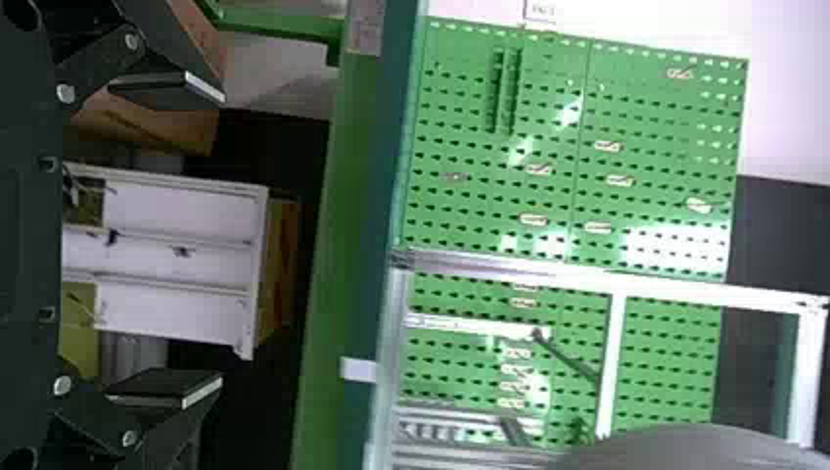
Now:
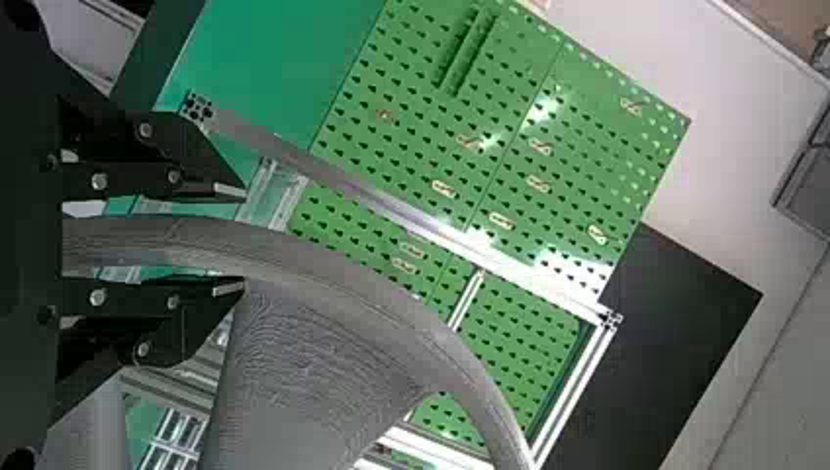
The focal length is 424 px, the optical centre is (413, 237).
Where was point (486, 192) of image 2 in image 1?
[573, 208]
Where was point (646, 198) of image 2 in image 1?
[734, 151]
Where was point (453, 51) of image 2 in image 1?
[494, 96]
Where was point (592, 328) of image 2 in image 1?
[795, 318]
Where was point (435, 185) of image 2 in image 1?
[524, 219]
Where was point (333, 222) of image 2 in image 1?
[445, 286]
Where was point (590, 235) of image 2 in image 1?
[691, 209]
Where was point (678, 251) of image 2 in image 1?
[790, 188]
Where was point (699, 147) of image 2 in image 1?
[766, 80]
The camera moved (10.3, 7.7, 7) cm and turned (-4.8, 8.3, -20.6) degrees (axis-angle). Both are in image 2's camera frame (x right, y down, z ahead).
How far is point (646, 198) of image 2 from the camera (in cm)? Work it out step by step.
Match in image 1: (734, 151)
Lens distortion: small
Corrected for the turn = (734, 151) rotated by (4.8, -8.3, 20.6) degrees = (664, 223)
Parallax in y = 223 - 198 = 25 px
Pixels from centre = 223 - 237 = -14 px
Depth = (focal length * move down - pixels from centre * move ahead) / parallax = (424 * 7.7 - (-14) * 7) / 25 = (3264.8 - (-98)) / 25 = 3362.8 / 25 = 134.5 cm
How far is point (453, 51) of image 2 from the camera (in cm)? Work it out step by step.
Match in image 1: (494, 96)
Lens distortion: small
Corrected for the turn = (494, 96) rotated by (4.8, -8.3, 20.6) degrees = (485, 87)
Parallax in y = 87 - 51 = 36 px
Pixels from centre = 87 - 237 = -150 px
Depth = (focal length * move down - pixels from centre * move ahead) / parallax = (424 * 7.7 - (-150) * 7) / 36 = (3264.8 - (-1050)) / 36 = 4314.8 / 36 = 119.9 cm
